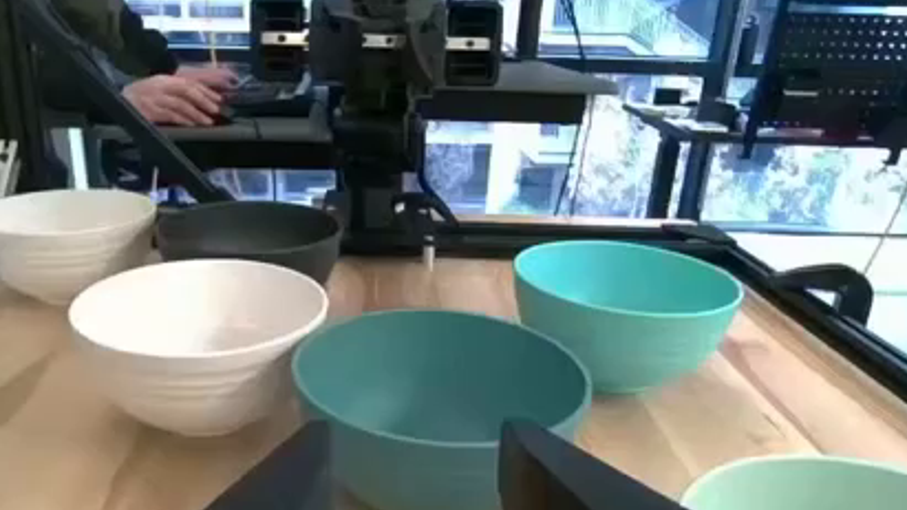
Operator: How far is the fingertip position from the white bowl seen at (190, 325)? A rough figure will do. Tell me briefly.
Robot: The white bowl seen at (190, 325) is 16 inches away.
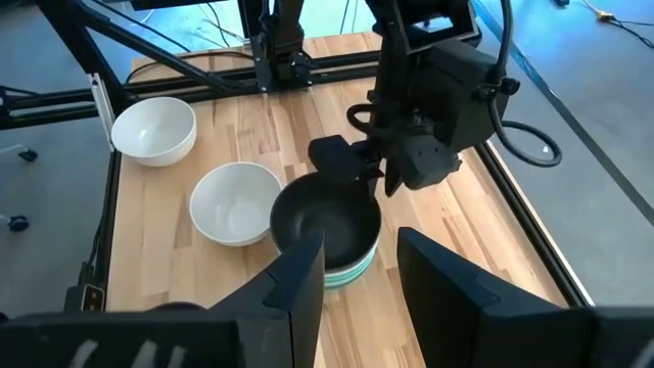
Operator: How far is the fingertip position from the black bowl seen at (328, 205)? A rough figure will do. Tell me briefly.
Robot: The black bowl seen at (328, 205) is 15 inches away.
